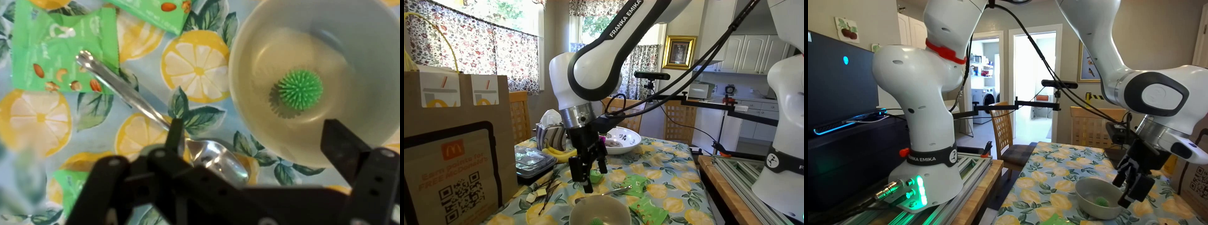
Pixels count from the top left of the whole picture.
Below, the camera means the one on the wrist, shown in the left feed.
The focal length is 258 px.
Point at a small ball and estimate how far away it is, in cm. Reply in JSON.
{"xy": [300, 89], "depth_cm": 23.8}
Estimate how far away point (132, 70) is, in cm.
26.7
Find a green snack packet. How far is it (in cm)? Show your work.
Position in the image: (36, 52)
Edge pixels: (62, 91), (67, 16)
Span in pixels = sqrt((67 - 62)^2 + (91 - 16)^2) = 75 px
Physical span: about 7.5 cm
Depth = focal length * physical span / span in pixels = 258 * 7.5 / 75 = 25.8 cm
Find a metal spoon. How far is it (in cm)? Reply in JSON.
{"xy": [140, 104], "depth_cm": 25.9}
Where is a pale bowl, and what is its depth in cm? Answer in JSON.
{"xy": [378, 73], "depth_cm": 22.9}
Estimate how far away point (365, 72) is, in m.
0.241
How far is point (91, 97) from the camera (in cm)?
26.9
